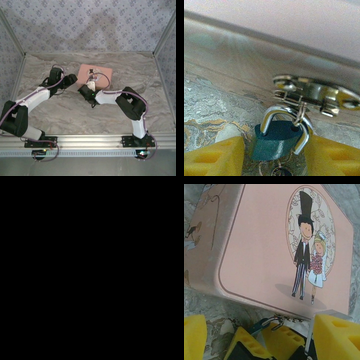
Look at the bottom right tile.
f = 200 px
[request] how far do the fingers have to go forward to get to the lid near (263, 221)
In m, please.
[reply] Approximately 0.101 metres
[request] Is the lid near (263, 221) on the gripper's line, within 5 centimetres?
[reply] Yes
